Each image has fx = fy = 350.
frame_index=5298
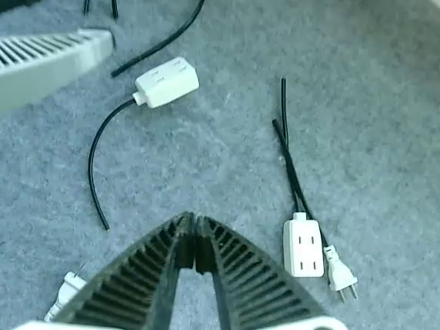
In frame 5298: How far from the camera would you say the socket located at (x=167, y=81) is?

11.4 in from the camera.

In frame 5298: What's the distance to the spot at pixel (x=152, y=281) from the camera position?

Close to 3.7 in.

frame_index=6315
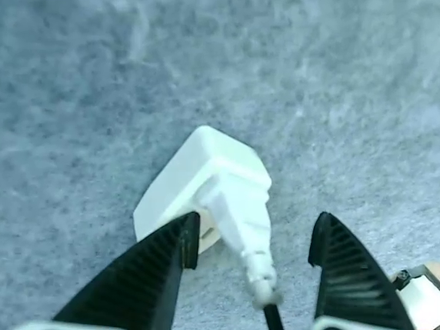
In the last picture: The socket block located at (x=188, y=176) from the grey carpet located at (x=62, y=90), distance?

About 1.8 in apart.

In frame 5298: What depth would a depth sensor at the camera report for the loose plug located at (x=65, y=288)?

10.7 in from the camera.

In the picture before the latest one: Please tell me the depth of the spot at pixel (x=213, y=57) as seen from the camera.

That's 13.0 in.

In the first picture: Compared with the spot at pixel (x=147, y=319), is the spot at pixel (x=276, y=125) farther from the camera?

Yes.

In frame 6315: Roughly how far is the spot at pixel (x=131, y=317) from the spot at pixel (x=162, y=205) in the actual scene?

I'd say 1.8 in.

